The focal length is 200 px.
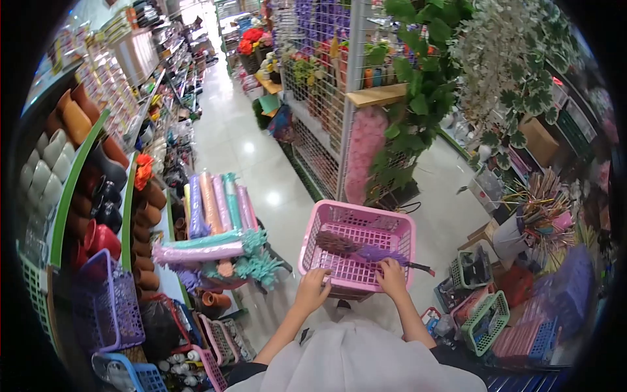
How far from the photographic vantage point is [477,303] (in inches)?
35.04

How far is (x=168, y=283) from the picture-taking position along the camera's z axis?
0.989m

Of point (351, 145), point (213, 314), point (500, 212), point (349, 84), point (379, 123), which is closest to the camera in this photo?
point (349, 84)

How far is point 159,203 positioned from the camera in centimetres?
95.1

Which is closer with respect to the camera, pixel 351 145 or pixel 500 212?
pixel 351 145

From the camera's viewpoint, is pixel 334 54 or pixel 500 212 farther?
pixel 500 212

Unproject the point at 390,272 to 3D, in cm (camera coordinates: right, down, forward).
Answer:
(21.0, 23.0, 52.5)

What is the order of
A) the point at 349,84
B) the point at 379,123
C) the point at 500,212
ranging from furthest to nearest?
the point at 500,212 → the point at 379,123 → the point at 349,84

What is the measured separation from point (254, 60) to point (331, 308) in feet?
7.773

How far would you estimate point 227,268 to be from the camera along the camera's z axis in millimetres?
517

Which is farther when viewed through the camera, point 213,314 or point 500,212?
point 500,212

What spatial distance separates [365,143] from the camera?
810 millimetres

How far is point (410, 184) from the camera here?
175.6 cm

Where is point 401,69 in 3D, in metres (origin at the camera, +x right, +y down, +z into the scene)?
(0.274, -0.408, 0.520)

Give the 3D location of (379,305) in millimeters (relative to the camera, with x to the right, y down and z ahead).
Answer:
(445, 803, 1232)

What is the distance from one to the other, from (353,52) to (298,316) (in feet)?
2.586

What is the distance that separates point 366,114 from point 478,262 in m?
1.420

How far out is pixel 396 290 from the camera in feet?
1.560

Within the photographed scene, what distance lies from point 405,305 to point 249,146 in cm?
698.2

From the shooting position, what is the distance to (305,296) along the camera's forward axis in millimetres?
444

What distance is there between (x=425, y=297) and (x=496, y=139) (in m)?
1.282

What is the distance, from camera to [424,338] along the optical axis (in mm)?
340

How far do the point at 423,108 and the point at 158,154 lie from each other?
177.4 centimetres
